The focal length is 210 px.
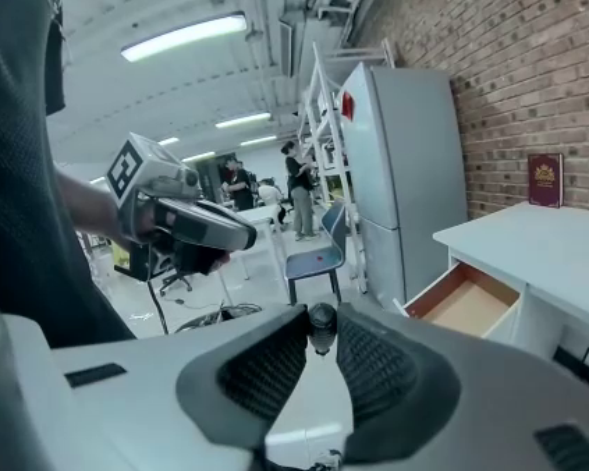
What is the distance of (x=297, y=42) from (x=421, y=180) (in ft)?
7.063

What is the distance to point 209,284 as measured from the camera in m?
2.459

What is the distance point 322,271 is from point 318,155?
1.381 m

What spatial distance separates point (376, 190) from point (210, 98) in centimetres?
358.3

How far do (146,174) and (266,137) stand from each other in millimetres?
4215

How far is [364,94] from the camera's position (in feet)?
2.724

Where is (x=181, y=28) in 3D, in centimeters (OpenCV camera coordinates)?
(-102.6, -165.7, 117.5)

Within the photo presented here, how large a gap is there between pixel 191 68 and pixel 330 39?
1.945 m

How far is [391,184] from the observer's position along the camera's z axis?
924mm

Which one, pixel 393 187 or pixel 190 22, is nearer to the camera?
pixel 393 187

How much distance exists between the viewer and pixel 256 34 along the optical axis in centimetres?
145.7

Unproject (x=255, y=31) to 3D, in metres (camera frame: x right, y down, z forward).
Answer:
(-0.439, -1.886, 1.441)

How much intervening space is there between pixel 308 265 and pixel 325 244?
1.432m

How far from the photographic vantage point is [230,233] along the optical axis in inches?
8.02

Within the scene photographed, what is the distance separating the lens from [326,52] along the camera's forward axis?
3.928ft

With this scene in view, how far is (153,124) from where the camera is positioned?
134.84 inches

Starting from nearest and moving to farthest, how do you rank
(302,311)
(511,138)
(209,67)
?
(302,311), (511,138), (209,67)

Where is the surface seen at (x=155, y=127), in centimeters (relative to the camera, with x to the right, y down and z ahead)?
(-287.5, -203.9, 356.9)

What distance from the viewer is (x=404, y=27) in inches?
37.15

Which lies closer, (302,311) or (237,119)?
(302,311)

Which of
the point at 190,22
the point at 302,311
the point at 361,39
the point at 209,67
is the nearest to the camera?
the point at 302,311

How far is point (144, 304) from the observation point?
221.6cm
